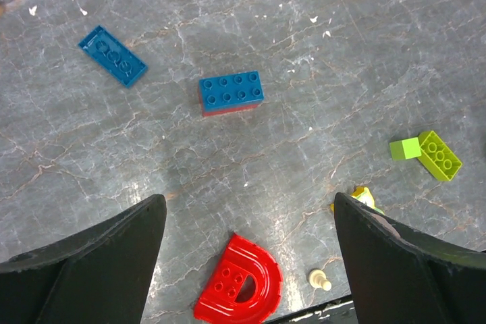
Turning the photo upside down by spinning it 180 degrees, on which side would the blue brick at (101,46) appear, left or right? Answer: right
To put the blue brick at (101,46) dead centre, is aiming the camera a bit more to the left the correct fix? Answer: yes
With y growing downward, would a filter keeping objects whose y is smaller than the y of the blue brick at (101,46) keep the green brick at (406,148)? Answer: no
